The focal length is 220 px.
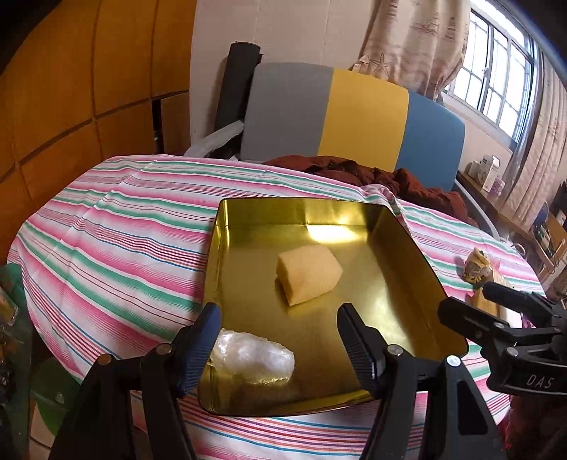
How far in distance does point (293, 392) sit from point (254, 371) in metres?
0.051

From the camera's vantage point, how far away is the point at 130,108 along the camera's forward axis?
26.76 inches

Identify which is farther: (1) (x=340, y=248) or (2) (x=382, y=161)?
(2) (x=382, y=161)

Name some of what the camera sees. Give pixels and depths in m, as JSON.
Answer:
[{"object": "striped tablecloth", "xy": [124, 230], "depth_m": 0.310}, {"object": "cream block", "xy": [308, 274], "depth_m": 0.235}, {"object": "dark red garment", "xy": [389, 180], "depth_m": 0.765}, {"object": "shiny gold tray", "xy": [407, 255], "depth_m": 0.282}]

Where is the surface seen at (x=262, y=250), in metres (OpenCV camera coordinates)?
(-0.023, 0.006, 0.305)

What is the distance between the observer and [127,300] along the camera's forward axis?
21.8 cm

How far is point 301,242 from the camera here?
1.062ft

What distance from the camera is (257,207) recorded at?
1.056 feet

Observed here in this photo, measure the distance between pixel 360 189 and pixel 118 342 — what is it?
558mm

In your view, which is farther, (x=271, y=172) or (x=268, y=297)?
(x=271, y=172)

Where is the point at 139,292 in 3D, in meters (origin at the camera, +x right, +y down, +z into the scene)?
(-0.176, 0.058, 0.230)

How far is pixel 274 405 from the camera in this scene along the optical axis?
0.529ft

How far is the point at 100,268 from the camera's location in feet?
0.800

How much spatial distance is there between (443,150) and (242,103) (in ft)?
3.457

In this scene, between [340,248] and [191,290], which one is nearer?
[191,290]

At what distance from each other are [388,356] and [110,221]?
1.491 ft

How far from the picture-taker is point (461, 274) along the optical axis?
32.1 centimetres

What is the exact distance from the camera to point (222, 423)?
14.1 cm
